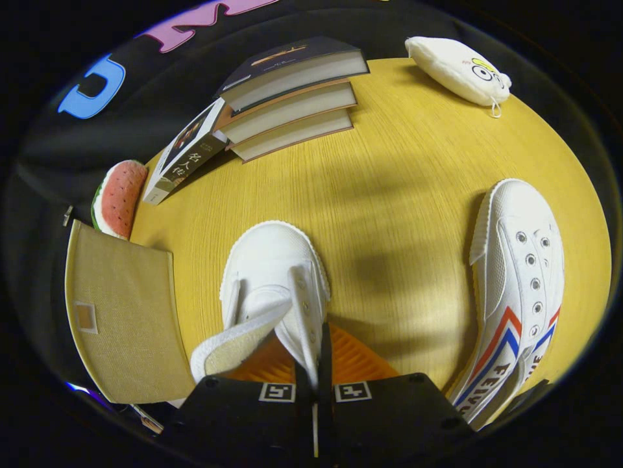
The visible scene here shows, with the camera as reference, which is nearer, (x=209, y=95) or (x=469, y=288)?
(x=469, y=288)

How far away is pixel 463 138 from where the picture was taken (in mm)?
179

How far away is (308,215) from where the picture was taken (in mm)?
223

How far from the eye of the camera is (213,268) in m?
0.251

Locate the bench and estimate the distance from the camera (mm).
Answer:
(400,195), 189 mm

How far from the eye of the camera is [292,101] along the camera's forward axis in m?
0.195

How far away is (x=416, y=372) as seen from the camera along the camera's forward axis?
122 mm

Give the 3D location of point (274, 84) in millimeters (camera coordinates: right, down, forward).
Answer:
(-41, -187, 173)

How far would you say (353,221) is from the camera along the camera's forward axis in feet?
0.655

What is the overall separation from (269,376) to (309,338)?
0.110ft

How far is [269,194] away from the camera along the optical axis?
0.836 feet

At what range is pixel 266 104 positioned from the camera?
193mm

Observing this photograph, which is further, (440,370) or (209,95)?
(209,95)

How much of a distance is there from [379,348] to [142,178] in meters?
0.726

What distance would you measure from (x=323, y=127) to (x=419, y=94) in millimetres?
179

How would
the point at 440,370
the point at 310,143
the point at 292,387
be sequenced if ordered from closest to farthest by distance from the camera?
the point at 292,387 → the point at 440,370 → the point at 310,143

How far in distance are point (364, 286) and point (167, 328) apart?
27.1 cm

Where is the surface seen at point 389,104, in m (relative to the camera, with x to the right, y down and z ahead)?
(0.112, -0.218, 0.241)

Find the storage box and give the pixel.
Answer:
[121, 312]
